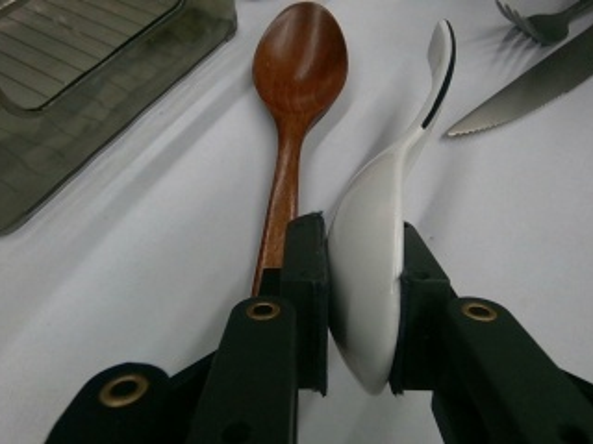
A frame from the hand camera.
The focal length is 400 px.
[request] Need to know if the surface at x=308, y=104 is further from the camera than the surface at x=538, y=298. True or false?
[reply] True
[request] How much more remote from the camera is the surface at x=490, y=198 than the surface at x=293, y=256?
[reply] 67 mm
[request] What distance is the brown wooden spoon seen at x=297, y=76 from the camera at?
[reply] 170 mm
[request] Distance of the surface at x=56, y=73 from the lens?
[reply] 135 mm
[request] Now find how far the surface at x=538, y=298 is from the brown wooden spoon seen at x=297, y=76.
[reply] 125 mm
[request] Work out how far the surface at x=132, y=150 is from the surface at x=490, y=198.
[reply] 145 mm
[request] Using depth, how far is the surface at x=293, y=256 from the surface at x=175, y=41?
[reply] 130 mm
